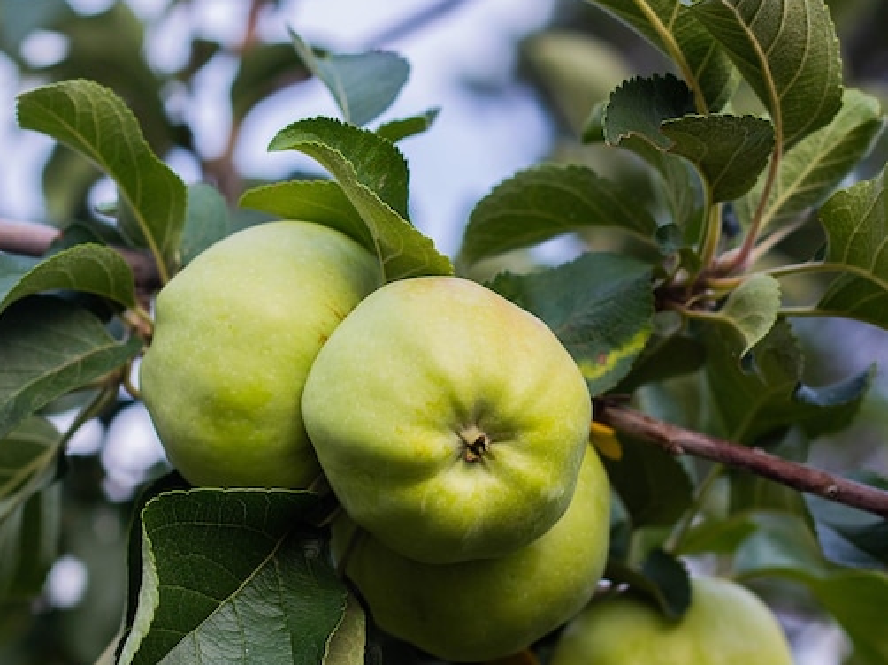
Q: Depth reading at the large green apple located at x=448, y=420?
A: 39.8 centimetres
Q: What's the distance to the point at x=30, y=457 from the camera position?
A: 56.1 centimetres
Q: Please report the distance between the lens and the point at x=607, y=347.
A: 47.0 centimetres
